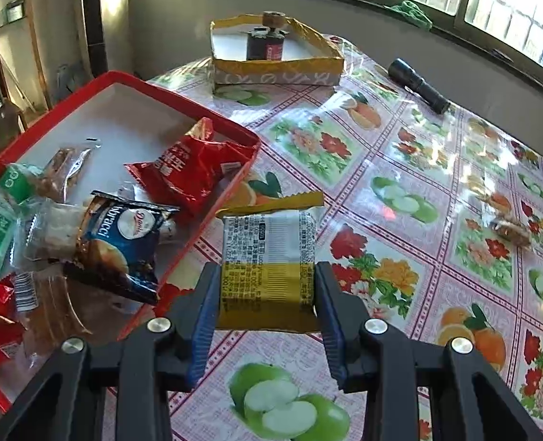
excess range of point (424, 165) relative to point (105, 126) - 10.4 centimeters.
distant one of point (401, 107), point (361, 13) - Point (361, 13).
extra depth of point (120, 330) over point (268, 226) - 2.7 centimeters.
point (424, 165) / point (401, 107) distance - 15.1 centimeters.
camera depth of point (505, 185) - 36.3 centimeters.
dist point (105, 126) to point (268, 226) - 22.9 centimeters.
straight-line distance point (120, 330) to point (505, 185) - 52.6 centimeters.
